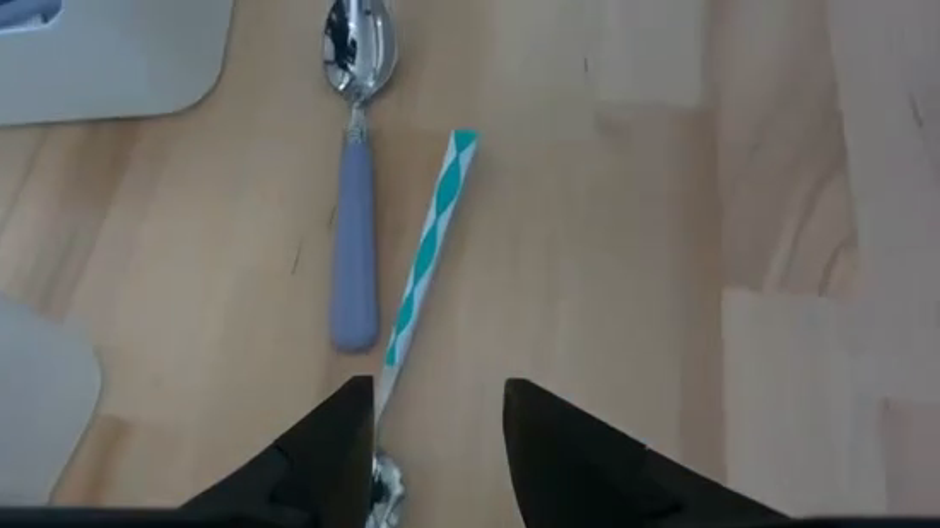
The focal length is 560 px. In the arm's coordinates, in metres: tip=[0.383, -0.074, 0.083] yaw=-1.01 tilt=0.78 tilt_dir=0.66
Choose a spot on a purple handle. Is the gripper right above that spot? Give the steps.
Purple handle: at (356, 257)
Going straight down, the gripper lands at: (453, 472)
Gap right in the image ≈ -0.033 m
Gap up in the image ≈ 0.080 m
Image right, in the arm's axes = (cos(yaw), sin(yaw)) = (cos(-1.01), sin(-1.01)) = (0.532, -0.847)
Image up, in the arm's axes = (-sin(yaw), cos(yaw)) = (0.847, 0.532)
Move = gap right × image right + gap up × image up = -0.033 × (0.532, -0.847) + 0.080 × (0.847, 0.532) = (0.050, 0.071) m
New position = tip + move = (0.383, -0.074) + (0.050, 0.071) = (0.433, -0.003) m
Distance to move = √(0.050² + 0.071²) = 0.087 m
Lined up (within 0.02 m)? 0.087 ≥ 0.02, so no
